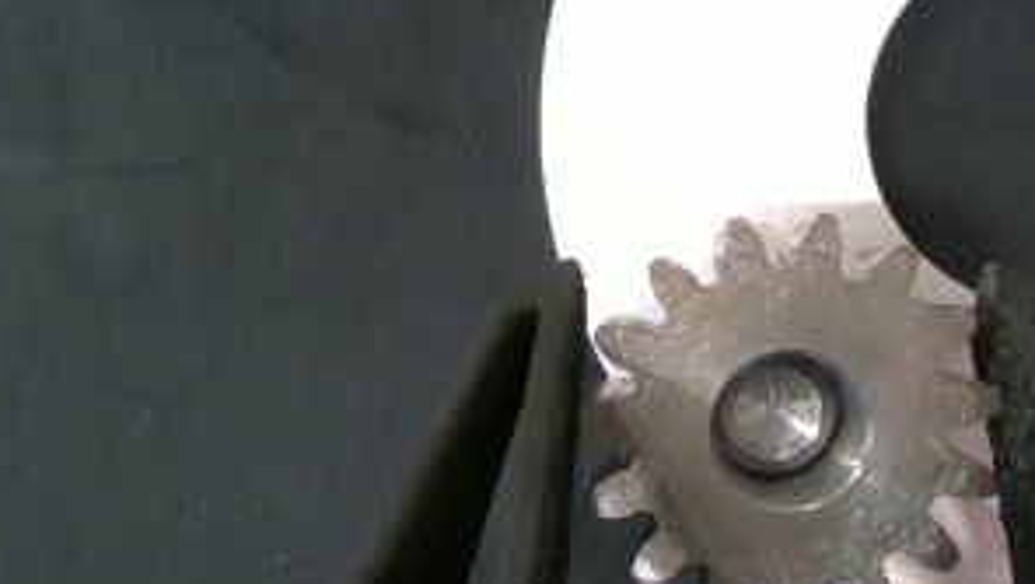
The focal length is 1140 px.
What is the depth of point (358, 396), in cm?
15.8
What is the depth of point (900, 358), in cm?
11.5
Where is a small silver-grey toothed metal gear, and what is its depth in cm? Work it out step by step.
Location: (795, 407)
Opposite edges: (615, 424), (957, 431)
Size in pixels = sqrt((957 - 615)**2 + (431 - 424)**2) = 342 px
Actual size ~ 3.5 cm
Depth = focal length * actual size / size in pixels = 1140 * 3.5 / 342 = 11.7 cm
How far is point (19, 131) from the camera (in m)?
0.157
